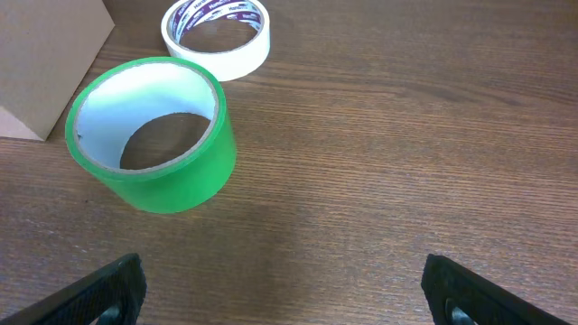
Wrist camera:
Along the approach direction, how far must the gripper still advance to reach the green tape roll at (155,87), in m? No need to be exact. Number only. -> 0.13
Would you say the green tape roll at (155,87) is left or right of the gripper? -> left
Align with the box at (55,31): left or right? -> left
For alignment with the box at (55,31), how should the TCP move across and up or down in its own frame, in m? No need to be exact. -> left: 0.17; up: 0.07
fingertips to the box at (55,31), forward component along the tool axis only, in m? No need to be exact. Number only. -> 0.15
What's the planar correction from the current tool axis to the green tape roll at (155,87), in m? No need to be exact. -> left: 0.09; up: 0.03
